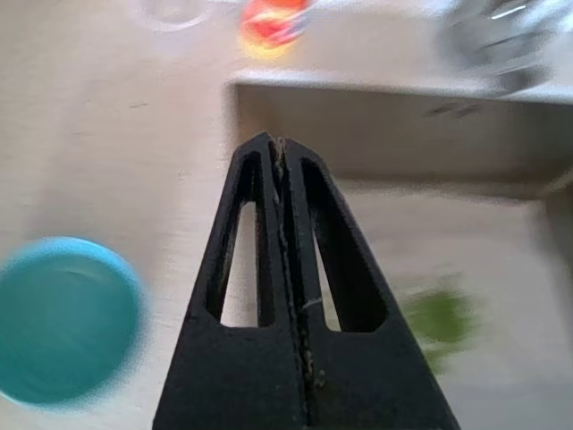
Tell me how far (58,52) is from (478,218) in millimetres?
572

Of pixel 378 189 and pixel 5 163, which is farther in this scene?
pixel 378 189

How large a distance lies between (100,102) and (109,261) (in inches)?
6.64

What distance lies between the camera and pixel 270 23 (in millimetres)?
530

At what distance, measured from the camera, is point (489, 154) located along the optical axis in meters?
0.693

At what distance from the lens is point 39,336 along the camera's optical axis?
40.1cm

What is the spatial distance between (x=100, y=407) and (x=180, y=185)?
18.8cm

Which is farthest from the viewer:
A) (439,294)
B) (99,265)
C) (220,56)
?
(439,294)

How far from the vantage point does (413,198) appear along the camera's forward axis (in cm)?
77.7

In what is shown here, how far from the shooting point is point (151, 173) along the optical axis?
1.613 feet

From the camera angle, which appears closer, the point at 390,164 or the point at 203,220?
the point at 203,220

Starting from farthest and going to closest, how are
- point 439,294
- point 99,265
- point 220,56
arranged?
1. point 439,294
2. point 220,56
3. point 99,265

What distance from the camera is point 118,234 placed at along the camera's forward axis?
0.461 meters

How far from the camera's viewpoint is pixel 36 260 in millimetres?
400

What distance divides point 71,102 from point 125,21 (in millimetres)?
113

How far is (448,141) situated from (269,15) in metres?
0.259

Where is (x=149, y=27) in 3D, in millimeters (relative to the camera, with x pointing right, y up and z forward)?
(-140, 192, 567)

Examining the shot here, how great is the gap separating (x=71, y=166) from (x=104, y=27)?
0.166 metres

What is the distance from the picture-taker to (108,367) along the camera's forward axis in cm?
41.5

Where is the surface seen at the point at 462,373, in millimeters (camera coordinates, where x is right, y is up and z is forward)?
(202, -184, 707)

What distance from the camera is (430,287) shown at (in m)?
0.739

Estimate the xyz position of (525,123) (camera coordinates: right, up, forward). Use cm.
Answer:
(25.8, 10.0, 65.4)

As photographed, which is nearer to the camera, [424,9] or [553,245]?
[424,9]
